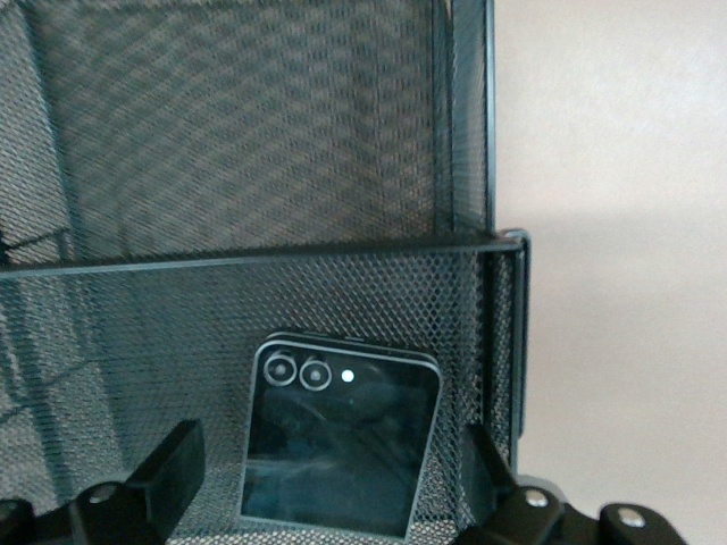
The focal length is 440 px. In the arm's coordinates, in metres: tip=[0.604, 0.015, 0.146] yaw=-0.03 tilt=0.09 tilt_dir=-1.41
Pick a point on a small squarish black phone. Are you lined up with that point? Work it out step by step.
Small squarish black phone: at (342, 449)
Going straight down, the gripper lands at: (338, 410)
Offset right in the image ≈ 0.001 m
Offset up in the image ≈ -0.018 m
Image right, in the arm's axes = (cos(yaw), sin(yaw)) = (cos(-0.03), sin(-0.03)) = (1.000, -0.030)
Image up, in the arm's axes = (-sin(yaw), cos(yaw)) = (0.030, 1.000)
Move = offset right × image right + offset up × image up = 0.001 × (1.000, -0.030) + (-0.018) × (0.030, 1.000) = (0.000, -0.018) m
New position = tip + move = (0.604, 0.015) + (0.000, -0.018) = (0.604, -0.003) m
Distance to move = √(0.000² + (-0.018)²) = 0.018 m
Lined up (within 0.02 m)? 0.018 < 0.02, so yes
